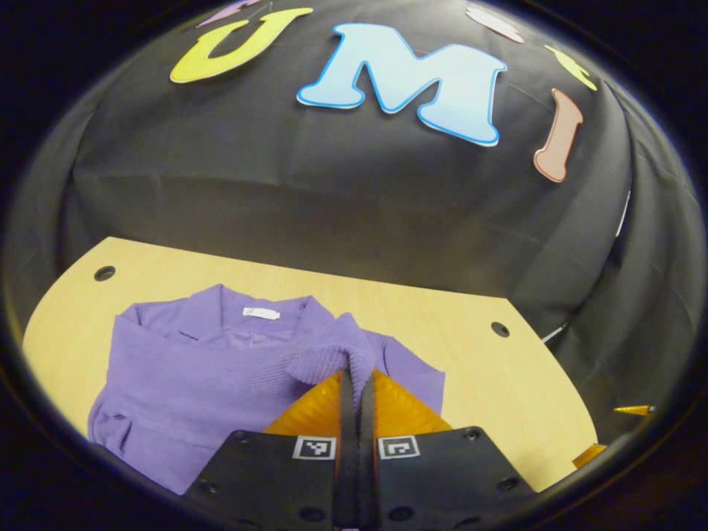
- extra camera distance the spot at <478, 274> compared to the purple garment at <202, 376>: 30.0 cm
- extra camera distance the spot at <316, 303> compared to the spot at <318, 374>: 22.7 cm
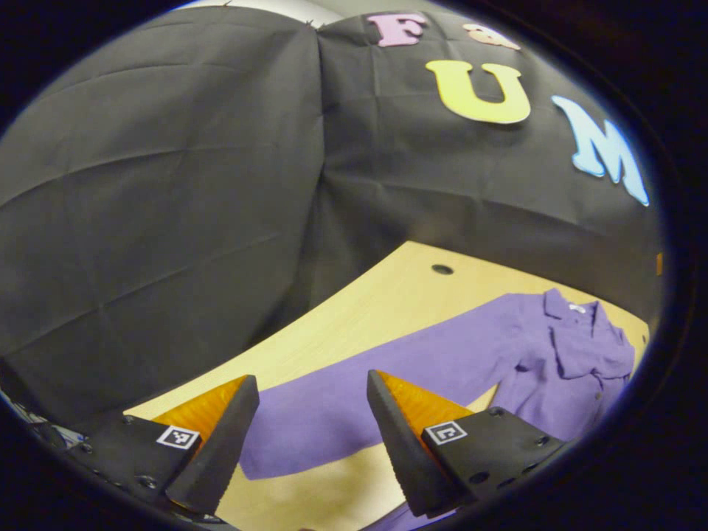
- extra camera distance the pale wooden desk at <355, 309> compared to the spot at <408, 420>: 29.8 cm
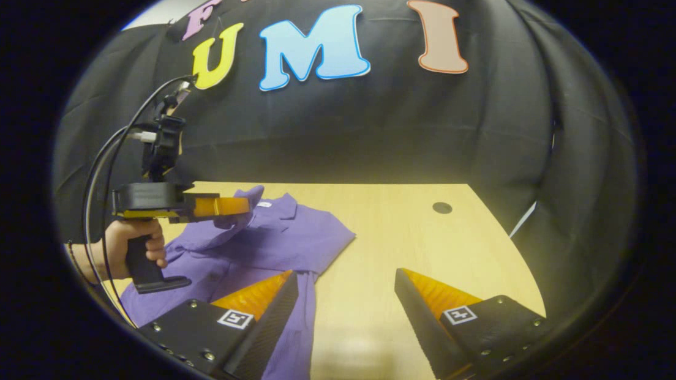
- extra camera distance the garment at <295, 240> compared to the spot at <217, 287>: 11.3 cm
